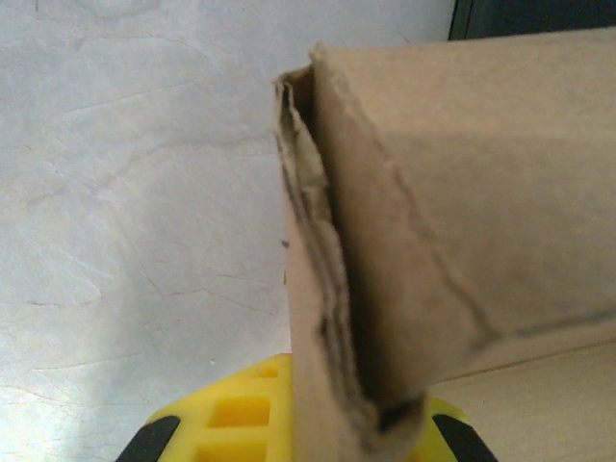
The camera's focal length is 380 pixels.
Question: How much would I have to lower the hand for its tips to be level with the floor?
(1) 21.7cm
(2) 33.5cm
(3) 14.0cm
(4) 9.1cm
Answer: 1

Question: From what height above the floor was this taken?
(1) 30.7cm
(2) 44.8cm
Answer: 1

